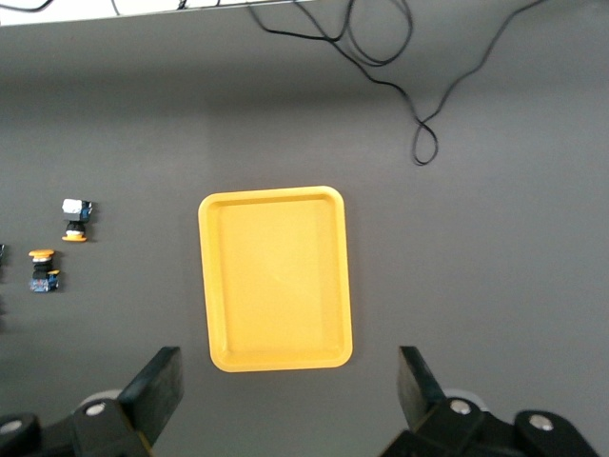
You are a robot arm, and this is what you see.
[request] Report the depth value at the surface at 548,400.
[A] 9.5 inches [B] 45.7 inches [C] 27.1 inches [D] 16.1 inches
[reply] C
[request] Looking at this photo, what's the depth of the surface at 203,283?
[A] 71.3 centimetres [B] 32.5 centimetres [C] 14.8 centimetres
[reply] A
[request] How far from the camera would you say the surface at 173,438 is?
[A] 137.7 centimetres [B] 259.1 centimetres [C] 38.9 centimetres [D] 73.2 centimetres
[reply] D
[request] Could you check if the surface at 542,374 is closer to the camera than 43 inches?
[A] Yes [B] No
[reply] A
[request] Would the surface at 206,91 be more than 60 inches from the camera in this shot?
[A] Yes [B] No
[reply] B
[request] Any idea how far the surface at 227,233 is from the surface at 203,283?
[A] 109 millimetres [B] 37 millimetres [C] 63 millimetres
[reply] A
